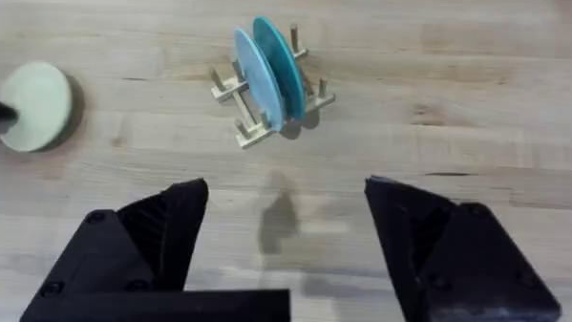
### How far into the scene is the rack located at column 247, row 109, counting from the camera? Use centimeters.
Around 42.8 centimetres.

### How far into the scene is the cream plate located at column 36, row 103, counting from the camera? Use centimeters.
Around 44.8 centimetres.

### How far into the scene is point column 340, row 73, counting from the camera? Use centimeters.
Around 43.5 centimetres.

### How far into the scene is point column 237, row 89, counting from the camera? Use centimeters.
Around 42.4 centimetres.

### How far into the scene is point column 338, row 44, counting from the camera? Use centimeters.
Around 44.1 centimetres.

### How far into the scene is point column 190, row 120, counting from the camera? Use centimeters.
Around 43.6 centimetres.

### If I'm looking through this camera, how far away is point column 561, row 190? Use centimeters.
Around 39.7 centimetres.

### Estimate depth: point column 39, row 113. Use centimeters.
Around 44.5 centimetres.

